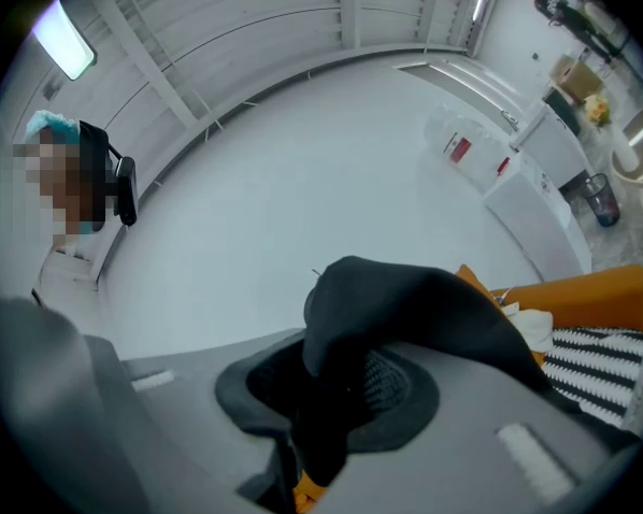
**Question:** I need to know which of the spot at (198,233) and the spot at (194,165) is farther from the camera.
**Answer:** the spot at (194,165)

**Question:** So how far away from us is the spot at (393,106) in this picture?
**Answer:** approx. 97.1 centimeters

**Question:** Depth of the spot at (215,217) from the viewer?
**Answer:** approx. 93.9 centimeters

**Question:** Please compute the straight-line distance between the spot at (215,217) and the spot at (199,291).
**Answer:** approx. 47.4 centimeters

